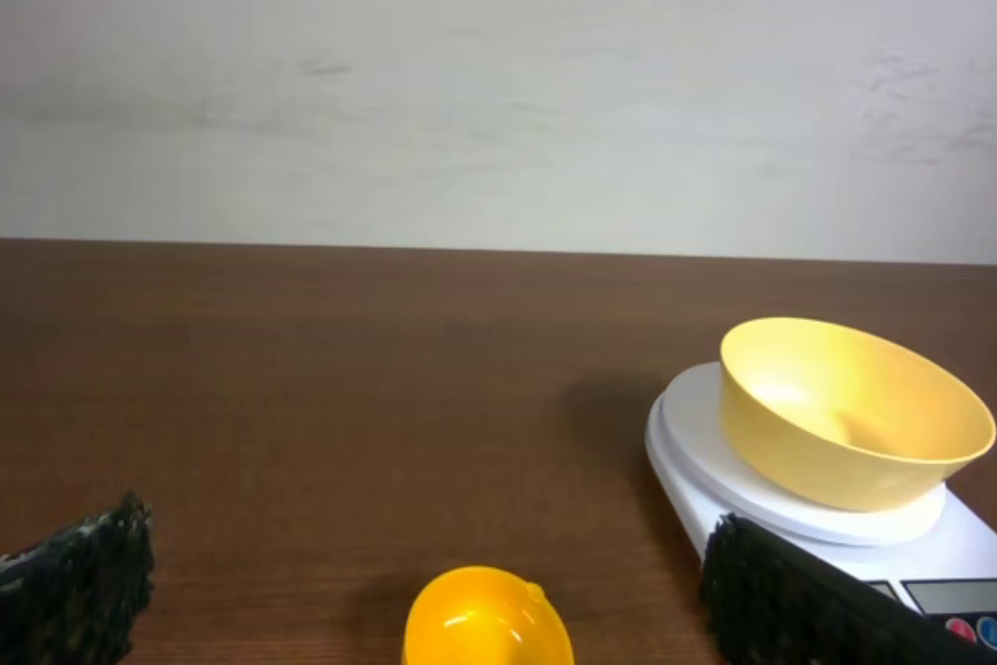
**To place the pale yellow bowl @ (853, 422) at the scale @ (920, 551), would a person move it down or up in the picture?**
down

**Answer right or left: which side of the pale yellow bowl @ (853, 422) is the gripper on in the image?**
left

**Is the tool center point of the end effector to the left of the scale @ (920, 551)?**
yes

